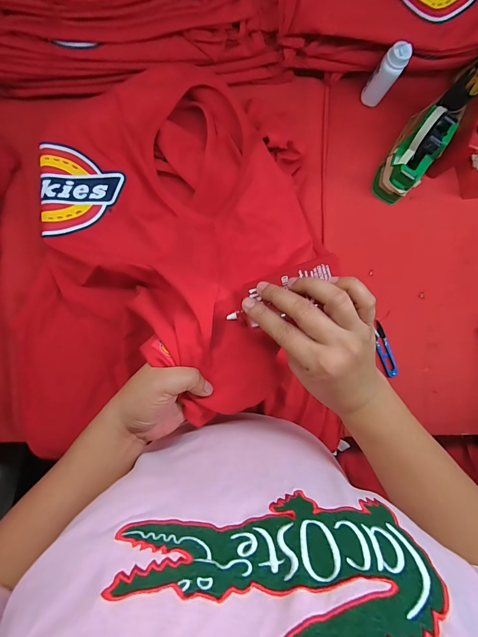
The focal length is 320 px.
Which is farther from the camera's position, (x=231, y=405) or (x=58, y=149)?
(x=58, y=149)

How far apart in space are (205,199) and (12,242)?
322mm

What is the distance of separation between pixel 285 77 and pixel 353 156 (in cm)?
18.6

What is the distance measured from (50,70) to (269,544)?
2.254 feet

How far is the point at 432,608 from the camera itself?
185 mm

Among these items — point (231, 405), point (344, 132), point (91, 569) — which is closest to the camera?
point (91, 569)

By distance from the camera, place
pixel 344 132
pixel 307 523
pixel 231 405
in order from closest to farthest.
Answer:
pixel 307 523 → pixel 231 405 → pixel 344 132

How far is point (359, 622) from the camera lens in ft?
0.551

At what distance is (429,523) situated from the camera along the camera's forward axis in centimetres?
29.6

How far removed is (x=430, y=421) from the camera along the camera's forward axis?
589mm

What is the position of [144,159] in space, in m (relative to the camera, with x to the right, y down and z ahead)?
(-0.147, -0.248, 0.500)

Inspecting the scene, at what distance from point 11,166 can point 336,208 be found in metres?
0.551

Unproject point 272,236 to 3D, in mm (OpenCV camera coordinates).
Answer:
(50, -122, 475)

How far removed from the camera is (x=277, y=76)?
0.568 m

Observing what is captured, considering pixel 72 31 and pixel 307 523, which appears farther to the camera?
pixel 72 31

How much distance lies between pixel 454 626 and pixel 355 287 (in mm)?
220

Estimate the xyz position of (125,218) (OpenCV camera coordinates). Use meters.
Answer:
(-0.172, -0.152, 0.487)

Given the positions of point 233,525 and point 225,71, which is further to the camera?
point 225,71

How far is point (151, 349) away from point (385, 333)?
44.5 cm

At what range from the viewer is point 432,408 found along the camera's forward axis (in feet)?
1.934

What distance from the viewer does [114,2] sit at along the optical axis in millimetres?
460

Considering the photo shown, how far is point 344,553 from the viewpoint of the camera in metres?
0.202

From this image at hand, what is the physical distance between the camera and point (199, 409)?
0.352m
